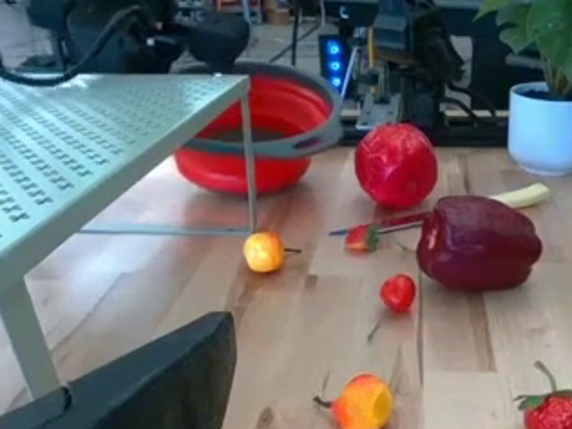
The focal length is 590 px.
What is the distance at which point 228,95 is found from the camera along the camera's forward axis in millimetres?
419

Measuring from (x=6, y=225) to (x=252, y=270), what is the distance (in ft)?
0.82

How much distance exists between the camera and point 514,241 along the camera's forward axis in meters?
0.40

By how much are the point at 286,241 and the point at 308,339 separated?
13.9 centimetres

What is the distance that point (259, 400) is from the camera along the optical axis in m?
0.33

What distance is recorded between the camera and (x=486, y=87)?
856 mm

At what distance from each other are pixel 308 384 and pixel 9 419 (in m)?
0.28

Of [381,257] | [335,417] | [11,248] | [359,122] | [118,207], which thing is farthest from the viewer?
[359,122]

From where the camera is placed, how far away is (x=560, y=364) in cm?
33.1

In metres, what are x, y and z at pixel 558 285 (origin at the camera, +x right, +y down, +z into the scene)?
(0.204, 0.053, 0.412)

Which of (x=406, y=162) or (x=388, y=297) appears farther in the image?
(x=406, y=162)

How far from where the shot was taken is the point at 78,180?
0.893ft

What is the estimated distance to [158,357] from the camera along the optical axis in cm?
8.9

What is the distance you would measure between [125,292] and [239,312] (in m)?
0.10

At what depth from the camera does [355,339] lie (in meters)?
0.38

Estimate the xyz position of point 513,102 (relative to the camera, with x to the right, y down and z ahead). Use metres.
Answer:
(0.259, -0.129, 0.640)

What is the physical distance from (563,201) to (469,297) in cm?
21.0

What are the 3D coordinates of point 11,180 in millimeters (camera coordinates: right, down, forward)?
(-117, -15, 279)

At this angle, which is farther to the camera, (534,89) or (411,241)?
(534,89)

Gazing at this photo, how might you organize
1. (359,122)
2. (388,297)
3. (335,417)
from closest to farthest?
1. (335,417)
2. (388,297)
3. (359,122)

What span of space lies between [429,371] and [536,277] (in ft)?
0.48

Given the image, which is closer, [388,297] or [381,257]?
[388,297]

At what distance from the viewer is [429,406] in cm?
31.2
